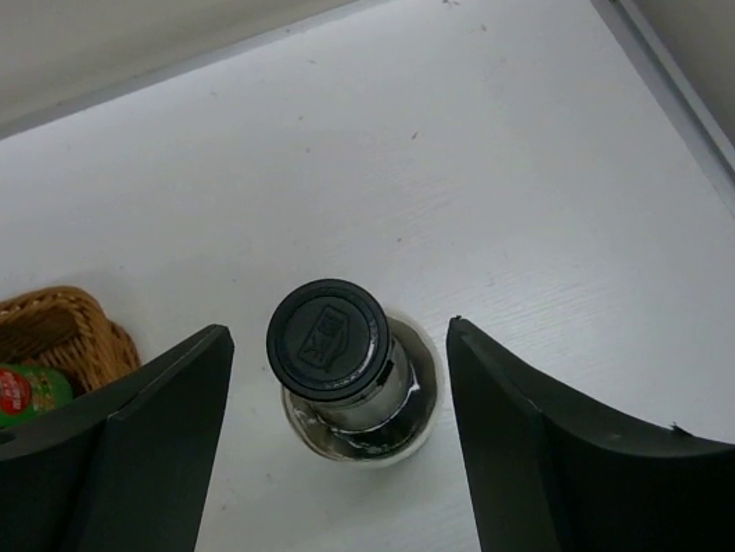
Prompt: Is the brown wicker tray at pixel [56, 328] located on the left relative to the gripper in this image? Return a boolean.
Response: True

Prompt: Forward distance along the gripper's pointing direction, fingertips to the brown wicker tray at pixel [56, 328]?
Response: Roughly 13.2 cm.

